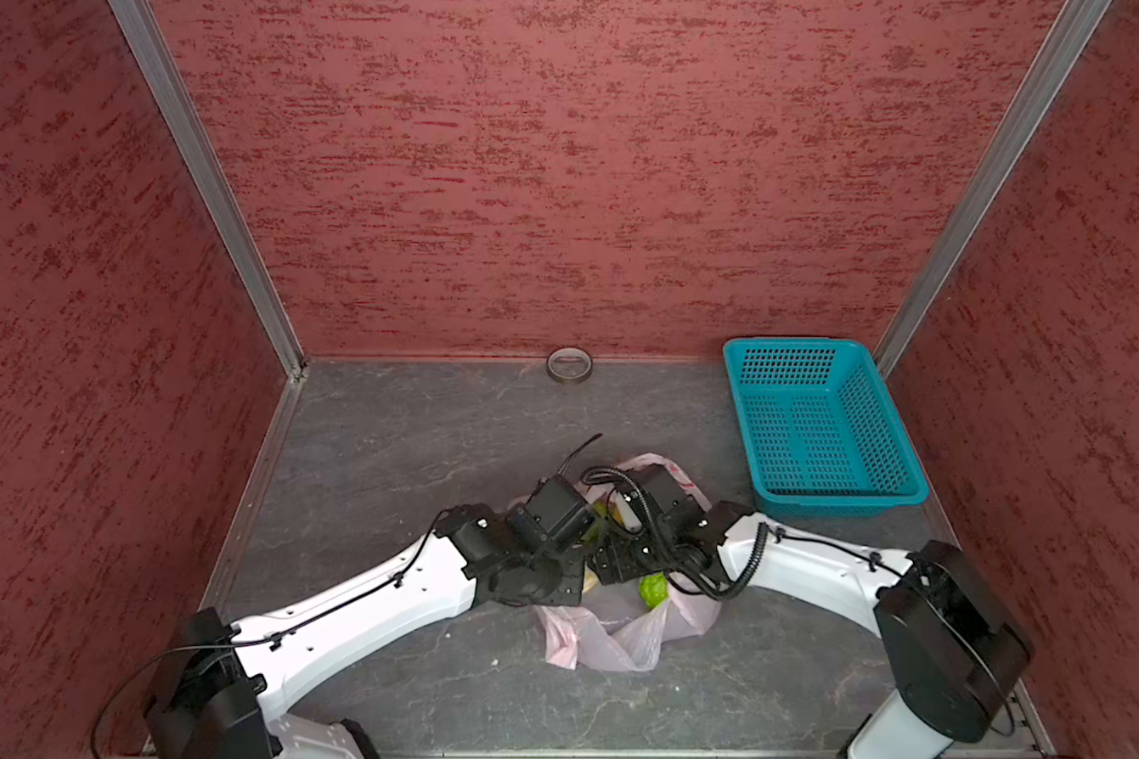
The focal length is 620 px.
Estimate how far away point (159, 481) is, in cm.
85.4
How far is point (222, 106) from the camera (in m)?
0.889
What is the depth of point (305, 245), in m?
1.070
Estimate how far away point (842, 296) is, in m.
1.155
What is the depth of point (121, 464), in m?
0.779
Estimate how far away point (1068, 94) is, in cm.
83.6
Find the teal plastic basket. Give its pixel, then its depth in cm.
(824, 434), 113.0 cm
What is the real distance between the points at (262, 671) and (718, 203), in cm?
90.4
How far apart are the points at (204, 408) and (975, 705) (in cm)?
104.1
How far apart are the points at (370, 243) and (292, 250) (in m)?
0.145
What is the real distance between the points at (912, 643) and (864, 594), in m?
0.050
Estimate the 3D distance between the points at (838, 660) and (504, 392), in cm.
71.4
